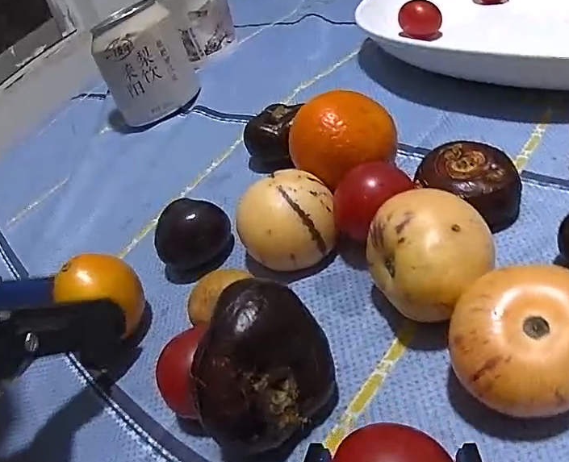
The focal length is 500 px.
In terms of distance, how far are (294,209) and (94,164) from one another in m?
0.235

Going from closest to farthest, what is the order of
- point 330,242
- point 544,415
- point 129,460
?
point 544,415, point 129,460, point 330,242

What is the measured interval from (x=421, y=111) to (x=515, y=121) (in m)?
0.050

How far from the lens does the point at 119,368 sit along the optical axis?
188 mm

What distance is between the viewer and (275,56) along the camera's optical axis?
39.4 cm

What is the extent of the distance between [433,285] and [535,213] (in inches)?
2.90

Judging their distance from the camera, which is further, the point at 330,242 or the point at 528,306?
the point at 330,242

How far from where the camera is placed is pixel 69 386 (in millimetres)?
191

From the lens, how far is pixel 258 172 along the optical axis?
0.842 ft

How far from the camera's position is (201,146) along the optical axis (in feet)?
1.006

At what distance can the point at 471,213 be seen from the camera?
0.462ft

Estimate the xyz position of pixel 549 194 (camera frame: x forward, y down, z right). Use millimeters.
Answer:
(179, -18, 104)

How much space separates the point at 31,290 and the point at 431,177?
0.557 feet

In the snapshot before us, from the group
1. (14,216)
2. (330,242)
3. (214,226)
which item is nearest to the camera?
(330,242)

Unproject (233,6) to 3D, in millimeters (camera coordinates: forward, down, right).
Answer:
(610, -297, -79)

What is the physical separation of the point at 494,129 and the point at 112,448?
217 mm

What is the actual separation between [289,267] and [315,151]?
4.8 centimetres

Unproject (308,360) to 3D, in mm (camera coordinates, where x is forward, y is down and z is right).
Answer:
(130, 35, 6)

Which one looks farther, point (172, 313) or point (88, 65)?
point (88, 65)

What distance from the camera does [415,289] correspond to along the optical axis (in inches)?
5.25

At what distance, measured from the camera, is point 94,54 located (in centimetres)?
34.0

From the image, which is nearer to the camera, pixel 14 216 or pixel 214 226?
pixel 214 226

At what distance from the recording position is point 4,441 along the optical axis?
0.597ft
